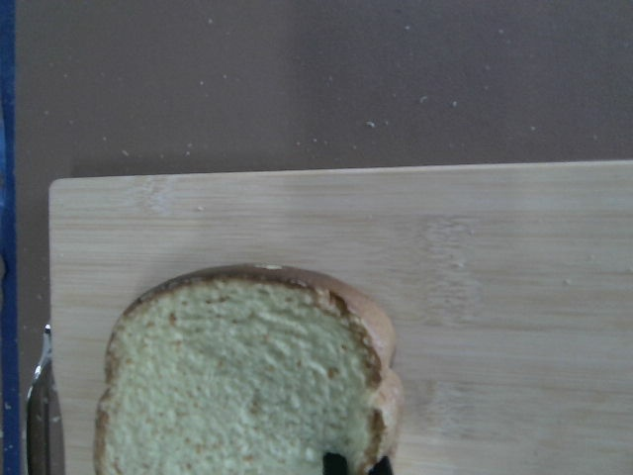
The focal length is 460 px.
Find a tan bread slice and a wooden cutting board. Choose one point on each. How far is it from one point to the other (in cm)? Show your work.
Tan bread slice: at (236, 386), depth ~ 15.4 cm
Wooden cutting board: at (495, 297), depth ~ 15.3 cm
Gap in the image plane ~ 9.2 cm
Depth gap = 15.4 - 15.3 = 0.1 cm
Distance = sqrt(gap in the image plane**2 + depth gap**2) = sqrt(9.2**2 + 0.1**2) = 9.2 cm
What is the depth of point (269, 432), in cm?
15.1
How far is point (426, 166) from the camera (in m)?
0.16
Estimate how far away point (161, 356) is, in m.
0.16
